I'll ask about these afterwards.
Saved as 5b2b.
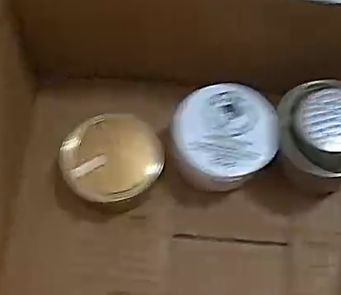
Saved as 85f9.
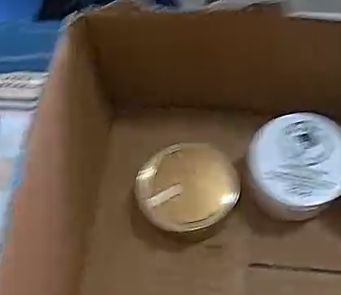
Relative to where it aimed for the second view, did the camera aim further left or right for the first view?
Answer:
right
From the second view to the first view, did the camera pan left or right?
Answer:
right
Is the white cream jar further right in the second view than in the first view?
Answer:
yes
